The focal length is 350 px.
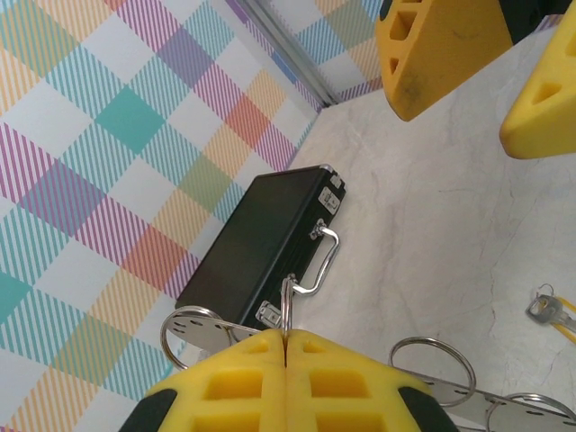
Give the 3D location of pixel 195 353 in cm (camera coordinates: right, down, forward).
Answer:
(-14.6, 22.8, 59.1)

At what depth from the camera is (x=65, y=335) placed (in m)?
0.55

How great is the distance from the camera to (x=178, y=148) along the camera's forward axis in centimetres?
67.4

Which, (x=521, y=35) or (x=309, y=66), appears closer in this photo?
(x=521, y=35)

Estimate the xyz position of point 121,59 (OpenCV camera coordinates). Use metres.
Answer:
(-0.283, -0.276, 0.613)

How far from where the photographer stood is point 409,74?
12.7cm

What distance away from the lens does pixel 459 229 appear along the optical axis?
15.78 inches

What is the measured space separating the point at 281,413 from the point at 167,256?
63.2cm

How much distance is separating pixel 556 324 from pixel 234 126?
0.64m

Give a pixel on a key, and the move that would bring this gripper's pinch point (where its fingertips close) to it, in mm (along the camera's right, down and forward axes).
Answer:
[546, 307], offset (223, 41, 203)

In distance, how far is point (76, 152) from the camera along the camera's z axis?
56.5 cm

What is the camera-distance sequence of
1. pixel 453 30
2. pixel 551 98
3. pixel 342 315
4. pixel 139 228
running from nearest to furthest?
pixel 551 98 < pixel 453 30 < pixel 342 315 < pixel 139 228

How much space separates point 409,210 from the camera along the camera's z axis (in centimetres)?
46.9

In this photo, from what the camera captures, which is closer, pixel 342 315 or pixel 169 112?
pixel 342 315

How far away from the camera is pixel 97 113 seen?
58.7cm

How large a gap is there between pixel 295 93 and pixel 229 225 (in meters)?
0.41

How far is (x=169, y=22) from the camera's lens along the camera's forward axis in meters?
0.67

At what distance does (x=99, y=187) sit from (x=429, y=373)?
548mm
